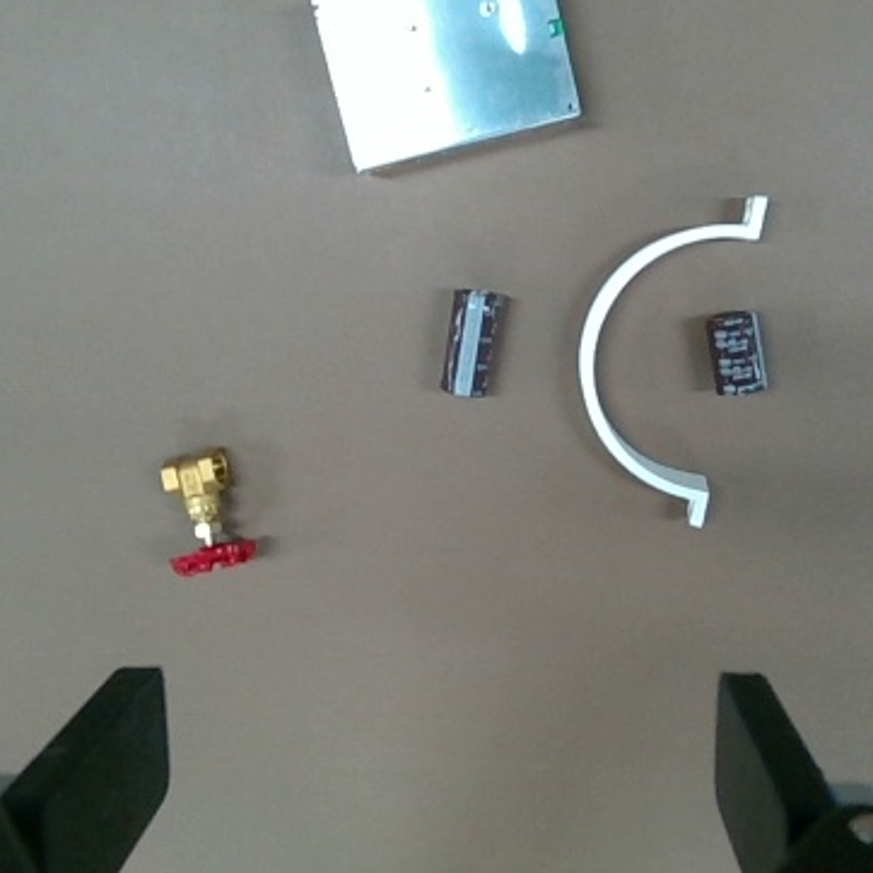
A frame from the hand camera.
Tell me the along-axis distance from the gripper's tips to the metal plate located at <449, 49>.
About 36.9 cm.
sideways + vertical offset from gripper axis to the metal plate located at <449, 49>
Left by 1.8 cm and up by 20.7 cm.
